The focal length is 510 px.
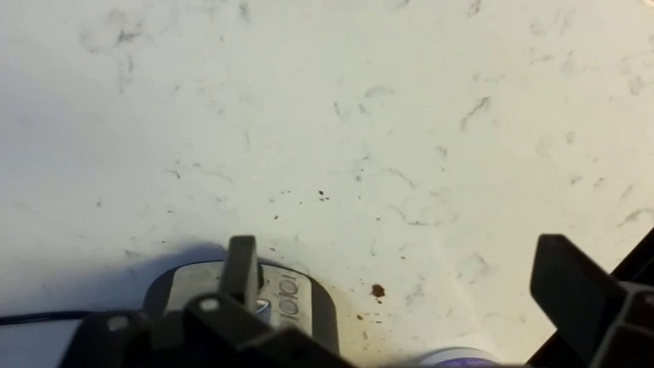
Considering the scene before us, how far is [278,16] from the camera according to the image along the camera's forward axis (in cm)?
31.5

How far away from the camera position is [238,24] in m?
0.315

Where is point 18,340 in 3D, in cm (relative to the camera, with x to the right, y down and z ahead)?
(-26.6, 13.5, 42.6)

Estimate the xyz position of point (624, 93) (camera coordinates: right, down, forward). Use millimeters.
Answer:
(197, -60, 357)

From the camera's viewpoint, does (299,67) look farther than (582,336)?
Yes

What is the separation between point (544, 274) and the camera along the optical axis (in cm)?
15.6

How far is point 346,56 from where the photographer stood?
32.9 centimetres

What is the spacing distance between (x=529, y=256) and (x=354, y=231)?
145 mm

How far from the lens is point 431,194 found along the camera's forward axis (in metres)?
0.383

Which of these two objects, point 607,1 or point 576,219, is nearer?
point 607,1

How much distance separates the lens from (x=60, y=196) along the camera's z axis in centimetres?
36.1

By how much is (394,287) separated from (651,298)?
31.1cm

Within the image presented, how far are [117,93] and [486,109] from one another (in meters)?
0.243

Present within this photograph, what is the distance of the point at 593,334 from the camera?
0.430 ft

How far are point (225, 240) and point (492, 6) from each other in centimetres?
24.2

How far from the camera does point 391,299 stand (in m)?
0.430

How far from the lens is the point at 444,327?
1.477ft

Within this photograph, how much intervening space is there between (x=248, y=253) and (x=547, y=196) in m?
0.311

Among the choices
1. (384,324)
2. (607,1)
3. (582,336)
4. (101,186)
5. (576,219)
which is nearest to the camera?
(582,336)

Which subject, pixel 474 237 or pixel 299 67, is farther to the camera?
pixel 474 237

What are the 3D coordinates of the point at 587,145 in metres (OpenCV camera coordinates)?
(0.182, -0.027, 0.373)

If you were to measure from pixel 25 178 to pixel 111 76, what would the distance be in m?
0.102

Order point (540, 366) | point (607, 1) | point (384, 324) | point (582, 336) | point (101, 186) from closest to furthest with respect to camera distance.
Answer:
point (582, 336), point (607, 1), point (101, 186), point (384, 324), point (540, 366)
